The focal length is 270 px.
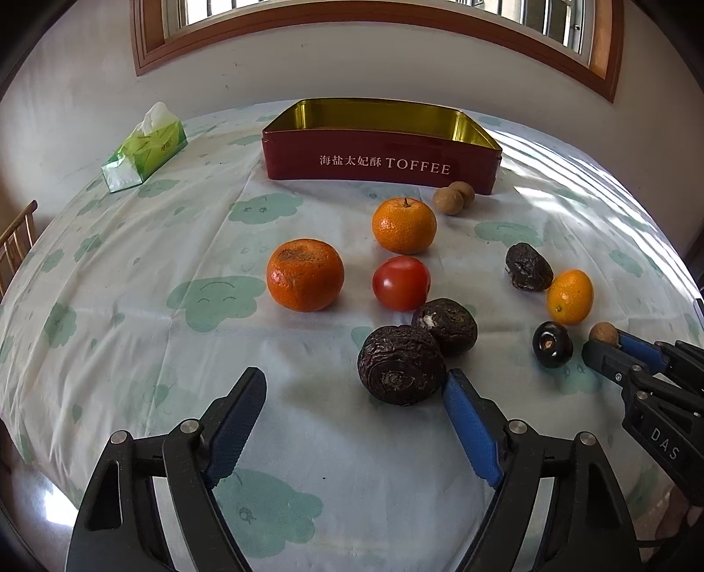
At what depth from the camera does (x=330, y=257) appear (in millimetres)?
138

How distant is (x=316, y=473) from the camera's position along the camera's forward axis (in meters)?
0.099

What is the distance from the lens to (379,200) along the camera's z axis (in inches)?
8.66

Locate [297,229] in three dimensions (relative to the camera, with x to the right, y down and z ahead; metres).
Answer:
(-0.043, -0.051, 0.195)

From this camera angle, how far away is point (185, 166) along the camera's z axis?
29.1cm

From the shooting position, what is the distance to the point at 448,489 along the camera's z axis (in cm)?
9.2

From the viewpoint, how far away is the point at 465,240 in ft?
0.629

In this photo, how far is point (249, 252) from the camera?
180 millimetres

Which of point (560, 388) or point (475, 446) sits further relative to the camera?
point (560, 388)

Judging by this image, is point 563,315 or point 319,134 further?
point 319,134

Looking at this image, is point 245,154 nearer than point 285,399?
No

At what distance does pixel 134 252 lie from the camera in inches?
7.25

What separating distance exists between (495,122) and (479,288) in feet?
1.795

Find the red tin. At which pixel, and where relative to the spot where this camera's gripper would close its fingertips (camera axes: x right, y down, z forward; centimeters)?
[381,159], offset (2.5, -15.8, 8.8)

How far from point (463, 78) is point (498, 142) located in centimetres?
34.6

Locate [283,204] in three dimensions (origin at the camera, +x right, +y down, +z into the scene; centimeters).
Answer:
(-6.1, -8.0, 21.6)

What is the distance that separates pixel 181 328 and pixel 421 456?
5.89 inches

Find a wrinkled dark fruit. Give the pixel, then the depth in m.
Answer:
[401,371], 0.106 m

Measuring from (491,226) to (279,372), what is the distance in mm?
199
